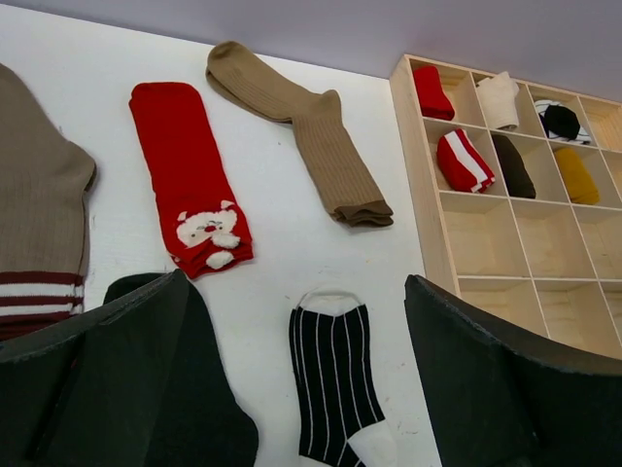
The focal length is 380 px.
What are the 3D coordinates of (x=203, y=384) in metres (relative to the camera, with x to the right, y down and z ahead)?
(-0.096, 0.134, 0.342)

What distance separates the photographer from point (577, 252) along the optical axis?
1.665ft

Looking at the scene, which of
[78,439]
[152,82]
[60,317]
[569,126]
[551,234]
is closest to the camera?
[78,439]

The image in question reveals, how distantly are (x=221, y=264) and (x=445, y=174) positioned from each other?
0.33 meters

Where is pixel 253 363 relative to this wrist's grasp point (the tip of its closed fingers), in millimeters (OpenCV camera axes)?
(-49, 106, 220)

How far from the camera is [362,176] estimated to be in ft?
1.59

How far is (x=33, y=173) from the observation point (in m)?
0.36

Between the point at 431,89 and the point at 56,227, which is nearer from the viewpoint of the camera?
the point at 56,227

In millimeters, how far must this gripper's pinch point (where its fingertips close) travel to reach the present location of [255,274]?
260

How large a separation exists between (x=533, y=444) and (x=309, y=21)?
1.723 ft

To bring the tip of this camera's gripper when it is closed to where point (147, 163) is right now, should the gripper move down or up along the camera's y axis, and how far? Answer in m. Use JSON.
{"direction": "up", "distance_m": 0.095}

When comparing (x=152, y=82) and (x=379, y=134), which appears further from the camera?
(x=379, y=134)

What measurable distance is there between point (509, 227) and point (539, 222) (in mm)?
109

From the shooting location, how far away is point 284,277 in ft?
1.35

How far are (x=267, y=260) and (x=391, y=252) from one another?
0.502 feet

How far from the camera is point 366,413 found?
0.37 meters

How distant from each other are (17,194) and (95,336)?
13.89 inches

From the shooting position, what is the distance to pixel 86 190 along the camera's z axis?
14.92 inches

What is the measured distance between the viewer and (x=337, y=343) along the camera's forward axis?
0.39 metres

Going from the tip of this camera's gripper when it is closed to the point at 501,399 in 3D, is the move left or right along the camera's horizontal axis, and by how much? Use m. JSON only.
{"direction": "right", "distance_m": 0.044}

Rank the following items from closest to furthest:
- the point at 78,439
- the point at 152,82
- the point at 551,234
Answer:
the point at 78,439 < the point at 152,82 < the point at 551,234

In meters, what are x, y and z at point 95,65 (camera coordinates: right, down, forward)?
(-0.250, -0.199, 0.441)

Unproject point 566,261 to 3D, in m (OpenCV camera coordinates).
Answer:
(0.357, 0.035, 0.523)

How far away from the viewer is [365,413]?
374mm

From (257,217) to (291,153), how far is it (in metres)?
0.10

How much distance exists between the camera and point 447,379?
4.07 inches

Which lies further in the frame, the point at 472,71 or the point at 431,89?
the point at 472,71
